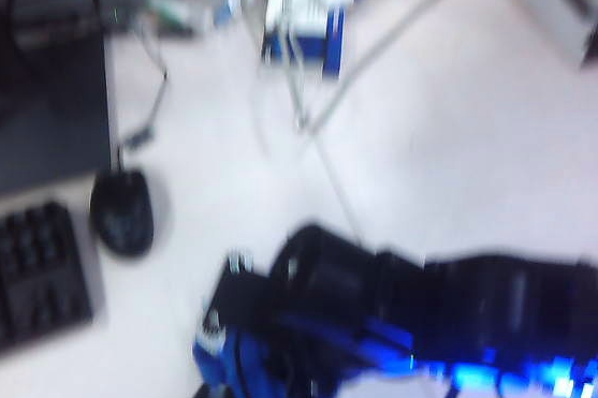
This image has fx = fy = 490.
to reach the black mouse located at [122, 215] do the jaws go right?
no

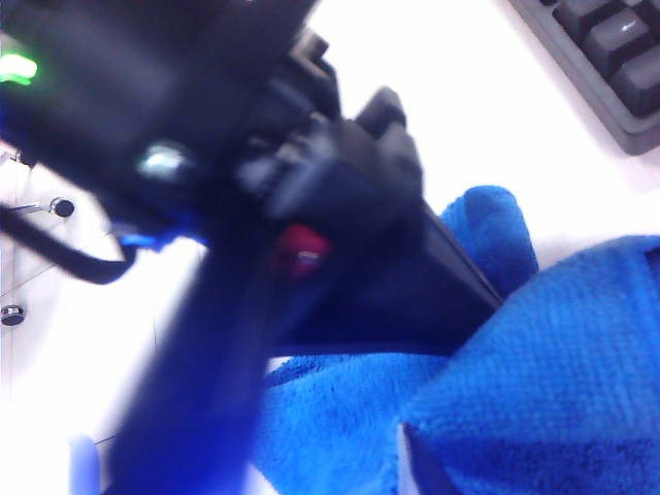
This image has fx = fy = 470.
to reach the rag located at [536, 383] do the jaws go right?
yes

